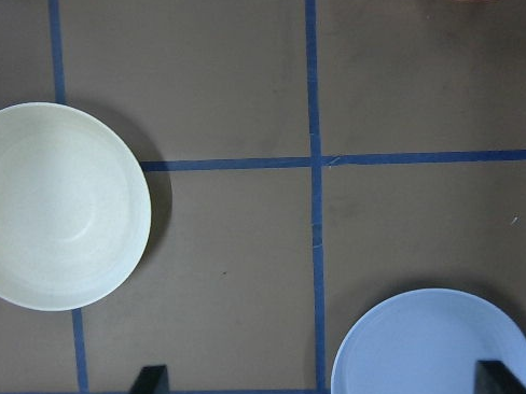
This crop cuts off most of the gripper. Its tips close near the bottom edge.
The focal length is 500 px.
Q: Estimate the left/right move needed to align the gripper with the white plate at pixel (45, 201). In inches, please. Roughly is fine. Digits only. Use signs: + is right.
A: -10
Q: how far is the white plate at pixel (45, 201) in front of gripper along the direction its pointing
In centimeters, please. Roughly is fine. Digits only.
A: 34
